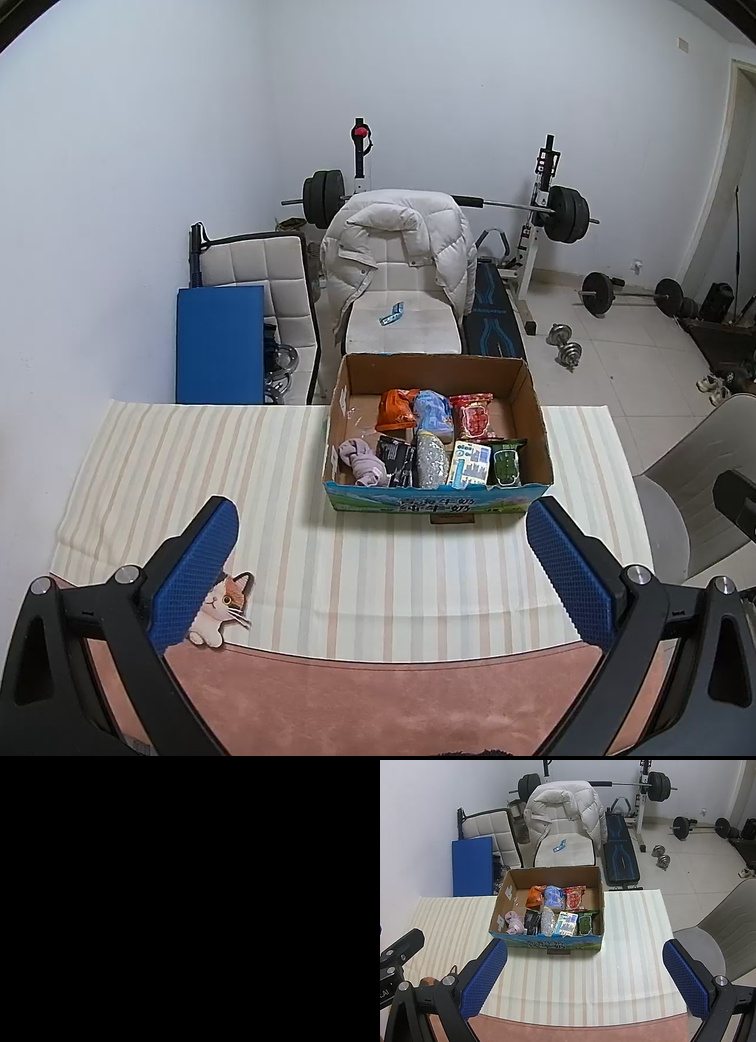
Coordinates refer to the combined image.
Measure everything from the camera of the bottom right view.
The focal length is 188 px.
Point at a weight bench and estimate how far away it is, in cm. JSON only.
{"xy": [620, 857], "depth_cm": 164.0}
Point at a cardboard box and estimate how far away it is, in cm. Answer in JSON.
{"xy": [500, 914], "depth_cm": 56.1}
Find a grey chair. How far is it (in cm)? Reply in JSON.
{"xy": [734, 932], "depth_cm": 65.8}
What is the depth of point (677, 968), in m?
0.084
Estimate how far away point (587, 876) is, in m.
0.644
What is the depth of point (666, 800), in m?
2.004
